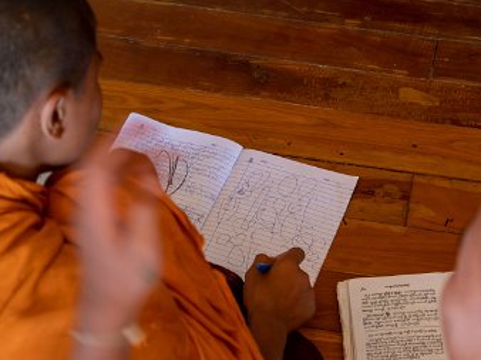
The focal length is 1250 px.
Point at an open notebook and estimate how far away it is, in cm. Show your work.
Pixel: (244, 194)
Edge pixels: (118, 137), (335, 234)
Apparent size = √((335 − 118)² + (234 − 137)²) = 238 px
True size ≈ 32.0 cm
Distance from the camera = focal length × true size / apparent size = 1250 × 32.0 / 238 = 168.1 cm
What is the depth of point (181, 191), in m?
1.69
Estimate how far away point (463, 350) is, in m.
1.09
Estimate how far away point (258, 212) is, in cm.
166.9
